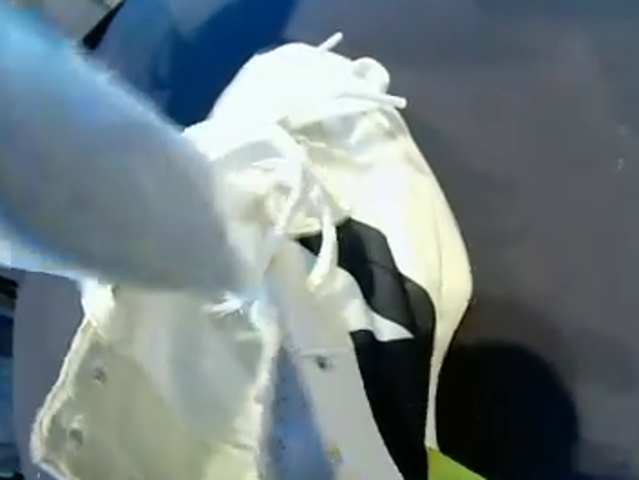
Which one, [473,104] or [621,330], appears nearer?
[621,330]

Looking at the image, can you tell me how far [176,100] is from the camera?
28.9cm

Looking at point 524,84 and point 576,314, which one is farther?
point 524,84

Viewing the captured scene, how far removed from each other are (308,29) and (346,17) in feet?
0.094

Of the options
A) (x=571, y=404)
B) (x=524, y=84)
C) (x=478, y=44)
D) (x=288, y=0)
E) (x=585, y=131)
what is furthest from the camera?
(x=288, y=0)

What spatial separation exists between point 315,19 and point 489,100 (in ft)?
0.508

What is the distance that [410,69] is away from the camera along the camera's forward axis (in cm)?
20.4

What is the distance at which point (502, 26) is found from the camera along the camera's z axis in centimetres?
19.3

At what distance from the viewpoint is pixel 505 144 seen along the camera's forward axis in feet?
0.544

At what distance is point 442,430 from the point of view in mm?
135

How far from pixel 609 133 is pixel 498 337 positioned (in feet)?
0.396

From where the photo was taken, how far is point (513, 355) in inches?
5.27

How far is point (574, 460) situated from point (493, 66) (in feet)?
0.672

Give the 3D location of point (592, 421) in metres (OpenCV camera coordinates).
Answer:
(0.107, 0.070, 0.110)

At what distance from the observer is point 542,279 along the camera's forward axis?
0.139 meters

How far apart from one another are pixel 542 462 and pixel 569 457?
0.012m

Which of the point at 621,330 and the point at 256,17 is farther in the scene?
the point at 256,17

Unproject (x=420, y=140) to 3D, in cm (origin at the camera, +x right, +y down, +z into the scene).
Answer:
(4.8, -5.1, 18.4)

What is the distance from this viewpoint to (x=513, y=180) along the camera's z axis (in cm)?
15.8

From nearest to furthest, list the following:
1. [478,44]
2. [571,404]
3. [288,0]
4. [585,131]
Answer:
[571,404]
[585,131]
[478,44]
[288,0]

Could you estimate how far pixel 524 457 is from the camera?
0.118 m

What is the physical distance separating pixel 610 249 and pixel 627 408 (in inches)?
2.77

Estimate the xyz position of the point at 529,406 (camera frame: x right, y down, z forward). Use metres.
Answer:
(0.082, 0.065, 0.124)
